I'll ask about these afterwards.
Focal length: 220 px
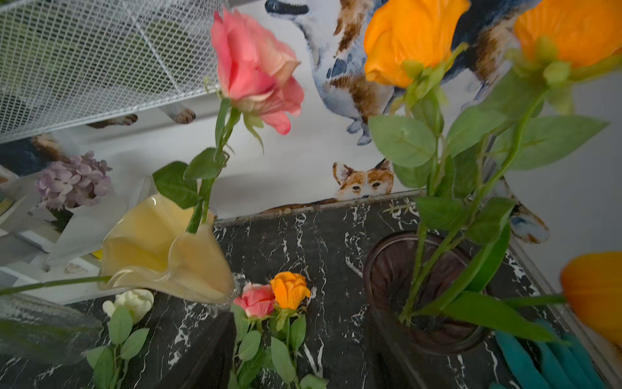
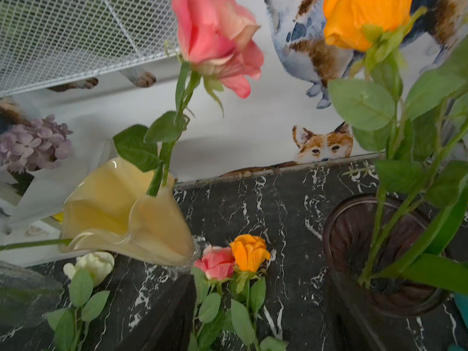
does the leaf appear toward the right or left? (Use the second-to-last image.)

Left

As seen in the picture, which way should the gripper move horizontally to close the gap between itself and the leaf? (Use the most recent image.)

Left

